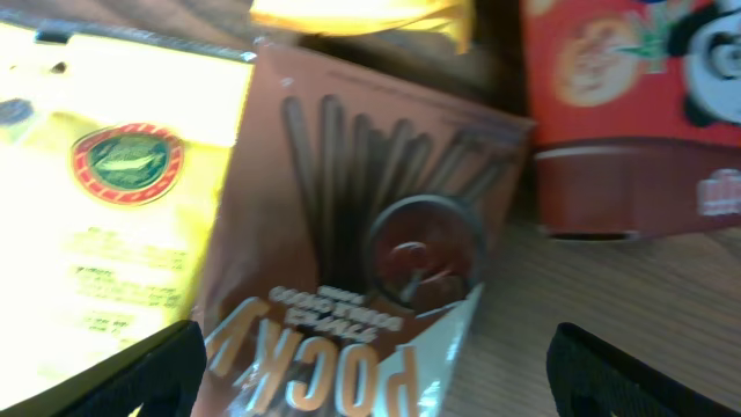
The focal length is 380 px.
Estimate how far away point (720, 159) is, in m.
0.08
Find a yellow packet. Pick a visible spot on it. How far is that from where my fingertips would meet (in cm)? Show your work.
Where the fingertips would meet: pixel (369, 342), depth ~ 9.5 cm
Yellow packet: pixel (332, 17), depth ~ 9.9 cm
Forward = object depth - fingertip depth = 9.9 - 9.5 = 0.4 cm
Right of the fingertips ~ -1.0 cm
Down from the fingertips ~ -8.4 cm
Straight-line distance = sqrt(forward**2 + right**2 + down**2) = sqrt(0.4**2 + (-1.0)**2 + (-8.4)**2) = 8.5 cm
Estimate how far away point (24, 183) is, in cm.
10.1
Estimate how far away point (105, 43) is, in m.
0.11
